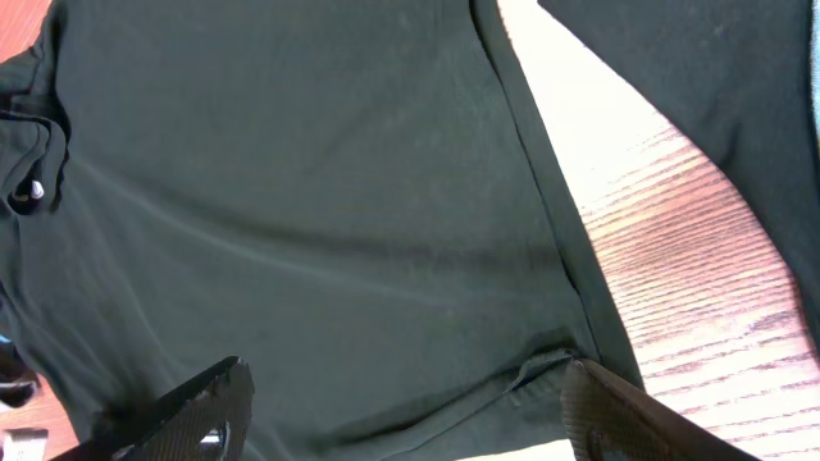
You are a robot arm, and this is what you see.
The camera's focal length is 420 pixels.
Prompt: In the approach direction, what's the distance between the fingertips and the black cloth at pixel <710, 55>?
Options: 10.9 centimeters | 23.1 centimeters
Response: 10.9 centimeters

Prompt: what's the in-plane offset to the black cloth at pixel <710, 55> from the tool tip's line
Options: 12.2 centimeters left, then 6.6 centimeters down | 12.2 centimeters left, then 6.6 centimeters up | 12.2 centimeters right, then 6.6 centimeters down | 12.2 centimeters right, then 6.6 centimeters up
Response: 12.2 centimeters right, then 6.6 centimeters up

Prompt: how much to nudge the hand left or right for the black garment at pixel <303, 217>
Options: 7.1 centimeters left | 7.1 centimeters right
Response: 7.1 centimeters left

Prompt: Along the approach vector, what's the offset from the TCP to the black garment at pixel <303, 217>?
Options: 10.1 centimeters | 18.5 centimeters
Response: 18.5 centimeters

